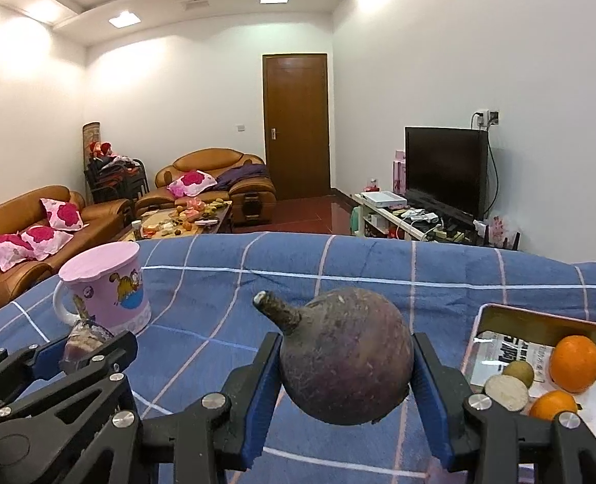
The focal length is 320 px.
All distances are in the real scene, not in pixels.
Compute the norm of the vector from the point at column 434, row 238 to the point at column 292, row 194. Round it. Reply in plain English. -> The distance is about 316 centimetres.
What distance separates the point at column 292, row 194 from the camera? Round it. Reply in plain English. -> Looks like 441 centimetres.
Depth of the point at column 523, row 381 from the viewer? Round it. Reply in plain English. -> Maybe 16 centimetres.
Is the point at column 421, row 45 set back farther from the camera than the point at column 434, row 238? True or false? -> true
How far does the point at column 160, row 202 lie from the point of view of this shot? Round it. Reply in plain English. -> Its depth is about 310 centimetres.
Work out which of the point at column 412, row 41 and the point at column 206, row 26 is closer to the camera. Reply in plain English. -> The nearer one is the point at column 412, row 41.
